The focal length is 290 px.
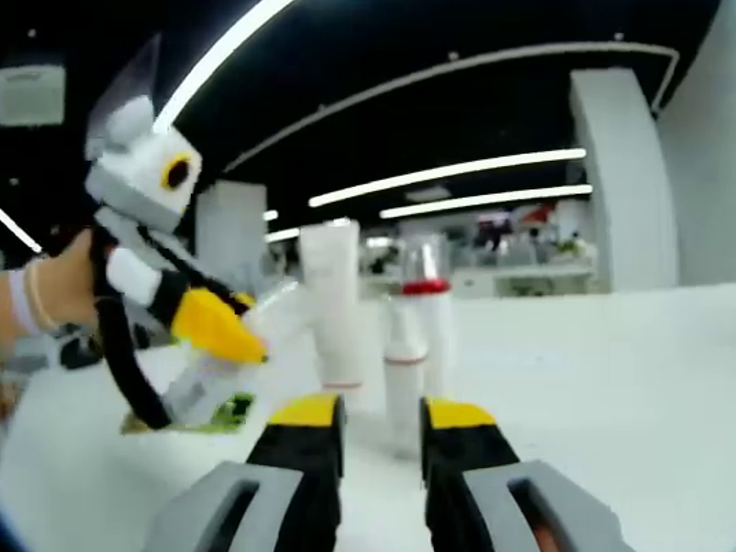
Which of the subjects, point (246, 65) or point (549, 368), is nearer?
point (549, 368)

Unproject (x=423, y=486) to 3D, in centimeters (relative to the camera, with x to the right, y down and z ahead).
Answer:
(3.5, 14.2, 15.7)

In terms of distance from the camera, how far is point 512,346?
0.429 meters

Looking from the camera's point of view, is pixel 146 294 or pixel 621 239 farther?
pixel 621 239

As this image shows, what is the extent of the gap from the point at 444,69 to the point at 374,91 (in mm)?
761

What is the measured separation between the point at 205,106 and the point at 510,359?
390.9cm

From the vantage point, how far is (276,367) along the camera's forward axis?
44.2 centimetres

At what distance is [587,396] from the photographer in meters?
0.217

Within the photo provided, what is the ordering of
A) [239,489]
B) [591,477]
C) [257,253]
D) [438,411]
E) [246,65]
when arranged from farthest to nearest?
1. [257,253]
2. [246,65]
3. [591,477]
4. [438,411]
5. [239,489]

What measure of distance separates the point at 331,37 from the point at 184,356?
8.892 ft

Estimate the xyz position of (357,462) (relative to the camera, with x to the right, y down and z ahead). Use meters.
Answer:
(-0.010, 0.145, 0.195)

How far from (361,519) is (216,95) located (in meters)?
3.762

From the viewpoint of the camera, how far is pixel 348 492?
0.158 meters

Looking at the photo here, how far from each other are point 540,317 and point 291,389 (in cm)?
55.1

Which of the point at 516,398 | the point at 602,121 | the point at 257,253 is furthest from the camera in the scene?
the point at 257,253

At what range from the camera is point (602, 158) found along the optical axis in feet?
5.588

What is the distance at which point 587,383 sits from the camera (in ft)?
0.791

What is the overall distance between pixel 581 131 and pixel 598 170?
0.552 metres

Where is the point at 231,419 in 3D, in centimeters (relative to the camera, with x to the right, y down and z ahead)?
(-14.7, 15.3, 26.0)

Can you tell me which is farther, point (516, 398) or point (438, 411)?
point (516, 398)

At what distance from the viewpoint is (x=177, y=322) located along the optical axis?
174 mm

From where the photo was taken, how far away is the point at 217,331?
0.185 meters

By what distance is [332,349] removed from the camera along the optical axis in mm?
270
